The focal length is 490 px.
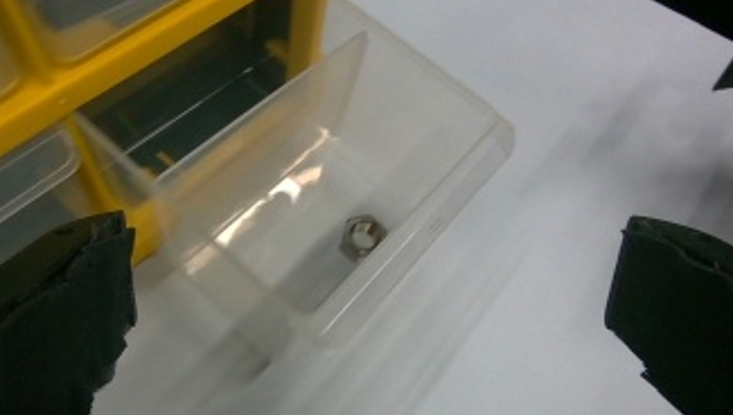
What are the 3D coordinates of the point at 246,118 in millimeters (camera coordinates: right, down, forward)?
(-45, -33, 181)

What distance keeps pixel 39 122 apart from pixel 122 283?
9.3 centimetres

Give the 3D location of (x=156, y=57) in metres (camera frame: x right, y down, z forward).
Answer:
(-0.076, -0.054, 0.171)

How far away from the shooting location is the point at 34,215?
0.18m

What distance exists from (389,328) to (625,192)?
0.608 ft

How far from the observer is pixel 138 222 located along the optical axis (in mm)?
214

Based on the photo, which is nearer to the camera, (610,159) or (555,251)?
(555,251)

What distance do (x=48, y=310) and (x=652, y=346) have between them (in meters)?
0.09

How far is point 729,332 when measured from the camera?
0.07m

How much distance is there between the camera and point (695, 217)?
0.33 m

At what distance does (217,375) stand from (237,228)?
0.08 metres

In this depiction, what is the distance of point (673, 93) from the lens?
0.38 meters

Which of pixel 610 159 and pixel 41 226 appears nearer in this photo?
pixel 41 226

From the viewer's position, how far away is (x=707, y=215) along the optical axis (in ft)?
1.08

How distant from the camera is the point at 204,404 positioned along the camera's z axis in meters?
0.21

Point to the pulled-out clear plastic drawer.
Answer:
(377, 186)

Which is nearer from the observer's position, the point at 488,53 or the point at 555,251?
the point at 555,251

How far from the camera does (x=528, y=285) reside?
10.94 inches
